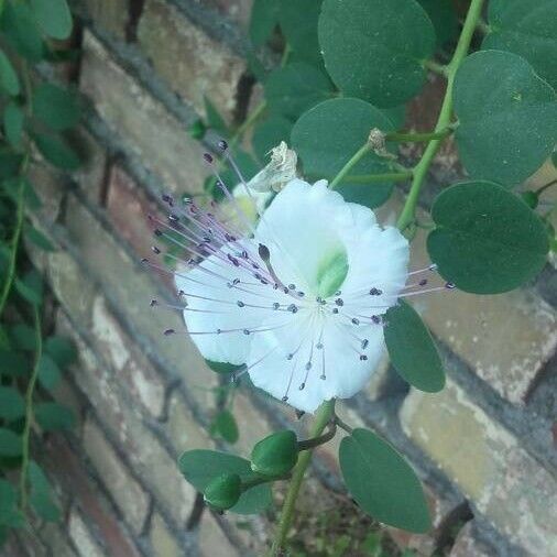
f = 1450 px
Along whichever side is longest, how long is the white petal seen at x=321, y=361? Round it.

3 cm

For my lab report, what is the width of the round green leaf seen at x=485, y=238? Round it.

3 cm

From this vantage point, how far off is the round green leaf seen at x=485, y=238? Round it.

34 cm

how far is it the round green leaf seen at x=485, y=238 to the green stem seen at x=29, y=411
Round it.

35 cm

